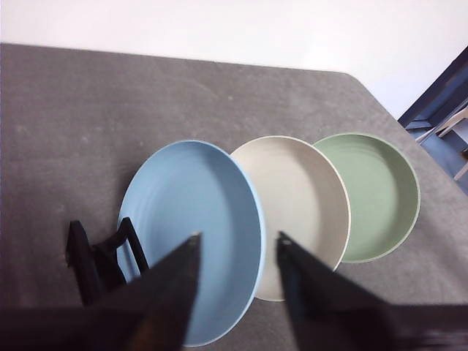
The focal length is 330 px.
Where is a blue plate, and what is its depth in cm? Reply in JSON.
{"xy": [189, 189], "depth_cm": 36.3}
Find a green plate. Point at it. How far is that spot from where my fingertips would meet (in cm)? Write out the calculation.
Where the fingertips would meet: at (239, 243), depth: about 13.3 cm
Green plate: at (379, 177), depth: about 50.2 cm
Forward = object depth - fingertip depth = 50.2 - 13.3 = 36.9 cm
Right of the fingertips: about 21.0 cm
Down from the fingertips: about -2.5 cm
Total distance = sqrt(forward^2 + right^2 + down^2) = sqrt(36.9^2 + 21.0^2 + (-2.5)^2) = 42.5 cm
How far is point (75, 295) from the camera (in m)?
0.360
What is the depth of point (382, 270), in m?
0.574
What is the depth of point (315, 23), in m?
0.840
